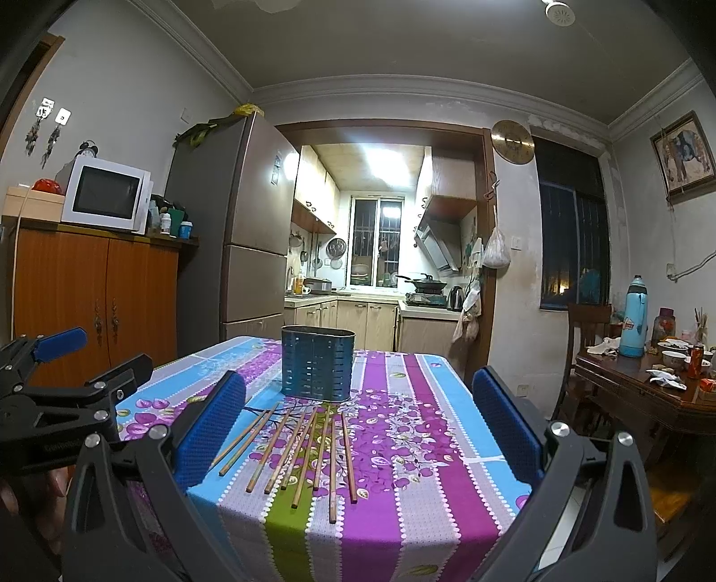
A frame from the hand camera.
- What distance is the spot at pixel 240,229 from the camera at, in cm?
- 114.8 cm or so.
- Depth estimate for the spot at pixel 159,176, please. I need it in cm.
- Its depth is about 116.1 cm.
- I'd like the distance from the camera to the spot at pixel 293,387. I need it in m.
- Maybe 0.534 m.
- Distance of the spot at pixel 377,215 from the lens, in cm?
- Estimated at 396.4 cm.
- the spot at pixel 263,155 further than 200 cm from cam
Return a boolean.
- False
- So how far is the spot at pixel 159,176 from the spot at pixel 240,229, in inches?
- Estimated: 28.4 in.
